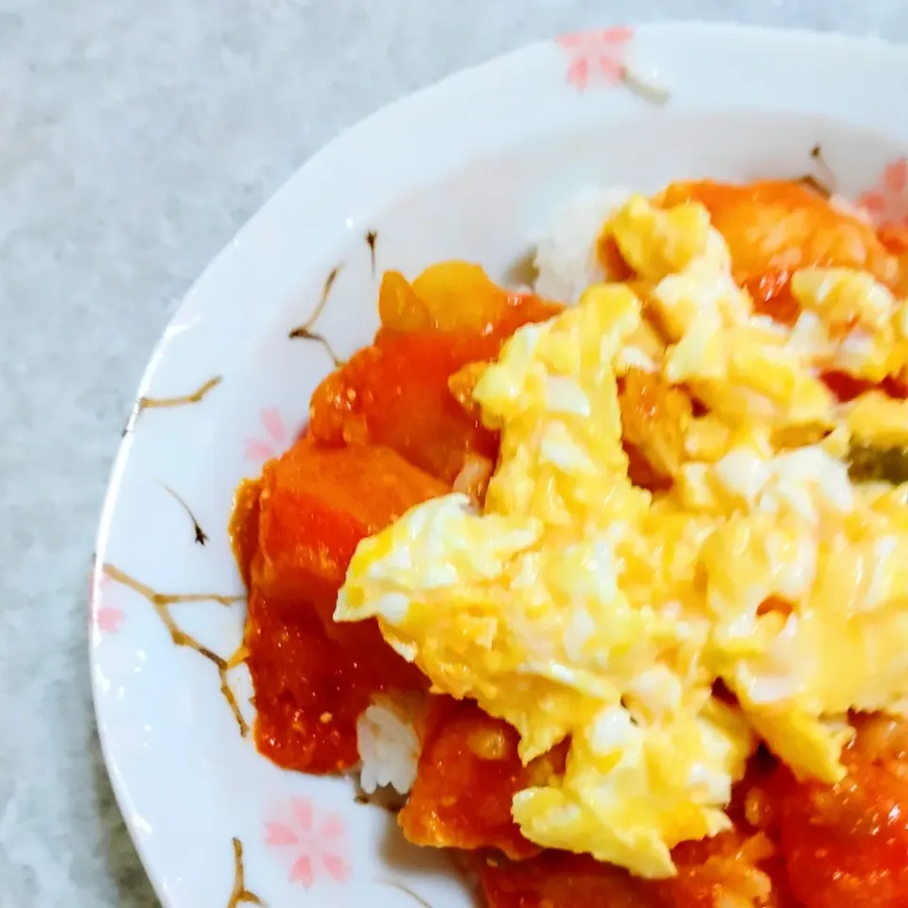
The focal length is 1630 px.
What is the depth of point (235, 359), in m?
0.312
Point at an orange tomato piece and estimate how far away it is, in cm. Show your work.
Position in the image: (305, 595)
Opposite edges: (305, 768), (328, 450)
Size in pixels = sqrt((328 - 305)**2 + (768 - 450)**2) = 319 px
Physical size ~ 6.0 cm
Distance = focal length * physical size / size in pixels = 1630 * 6.0 / 319 = 30.7 cm
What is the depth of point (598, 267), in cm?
33.6
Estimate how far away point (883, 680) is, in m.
0.279
